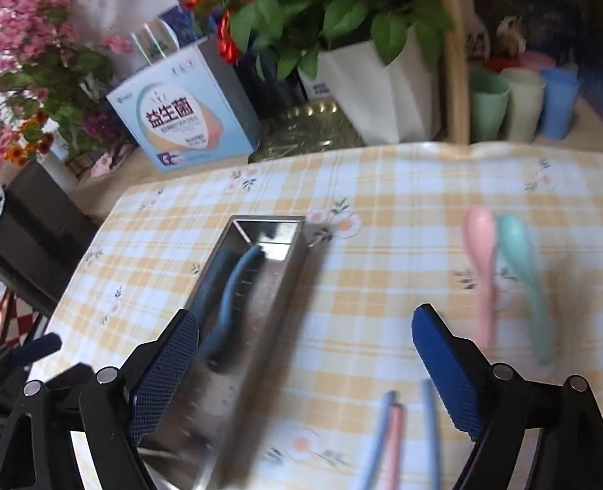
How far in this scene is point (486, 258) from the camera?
0.238 meters

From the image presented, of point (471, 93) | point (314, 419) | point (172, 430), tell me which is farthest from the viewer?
point (471, 93)

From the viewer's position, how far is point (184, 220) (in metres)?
0.439

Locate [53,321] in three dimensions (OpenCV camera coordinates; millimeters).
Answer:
(-472, 151, 410)

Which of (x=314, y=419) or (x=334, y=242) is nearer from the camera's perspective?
(x=314, y=419)

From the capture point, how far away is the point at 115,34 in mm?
608

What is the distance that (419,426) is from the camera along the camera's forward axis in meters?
0.185

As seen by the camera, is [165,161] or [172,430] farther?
[165,161]

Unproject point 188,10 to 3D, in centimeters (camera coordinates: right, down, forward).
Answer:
(-21.8, -44.4, 41.1)

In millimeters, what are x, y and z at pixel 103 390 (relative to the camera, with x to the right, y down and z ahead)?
(-52, 39, 60)

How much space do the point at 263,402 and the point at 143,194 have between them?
0.495 metres

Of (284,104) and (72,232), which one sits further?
(72,232)

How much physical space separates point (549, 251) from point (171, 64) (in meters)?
0.594

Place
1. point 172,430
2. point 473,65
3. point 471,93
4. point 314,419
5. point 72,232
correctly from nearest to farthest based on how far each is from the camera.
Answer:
point 314,419, point 172,430, point 471,93, point 473,65, point 72,232

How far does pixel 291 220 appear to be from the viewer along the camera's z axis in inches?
11.92

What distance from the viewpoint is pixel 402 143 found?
0.375 m

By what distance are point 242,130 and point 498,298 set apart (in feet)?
1.560

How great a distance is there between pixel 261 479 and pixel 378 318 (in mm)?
176

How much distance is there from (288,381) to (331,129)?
16.88 inches

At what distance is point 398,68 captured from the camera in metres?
0.274

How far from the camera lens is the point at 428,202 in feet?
1.016

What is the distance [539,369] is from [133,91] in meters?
0.720

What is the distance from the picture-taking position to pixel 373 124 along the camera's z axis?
365 mm
